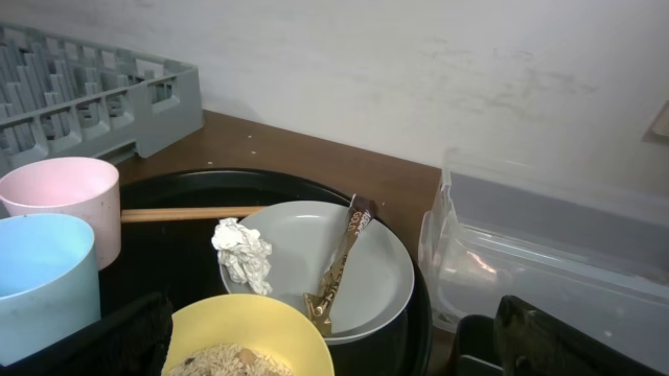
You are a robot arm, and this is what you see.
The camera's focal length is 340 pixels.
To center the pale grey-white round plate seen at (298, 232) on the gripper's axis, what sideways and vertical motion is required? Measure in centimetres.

left by 3.9 centimetres, down by 13.6 centimetres

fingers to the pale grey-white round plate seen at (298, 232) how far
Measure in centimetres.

~29.4 centimetres

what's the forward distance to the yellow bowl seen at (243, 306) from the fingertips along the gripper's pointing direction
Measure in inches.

~4.4 inches

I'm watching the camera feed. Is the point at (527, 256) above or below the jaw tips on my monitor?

above

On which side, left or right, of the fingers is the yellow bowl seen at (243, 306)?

left

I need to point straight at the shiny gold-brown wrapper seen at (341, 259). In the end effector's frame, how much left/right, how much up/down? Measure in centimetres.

right by 0.8 centimetres, down by 12.7 centimetres

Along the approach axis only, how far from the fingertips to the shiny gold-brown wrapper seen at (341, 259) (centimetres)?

~19.5 centimetres

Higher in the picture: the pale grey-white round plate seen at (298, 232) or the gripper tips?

the pale grey-white round plate seen at (298, 232)

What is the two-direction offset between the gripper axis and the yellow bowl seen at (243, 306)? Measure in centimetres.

left by 6.4 centimetres, down by 10.8 centimetres

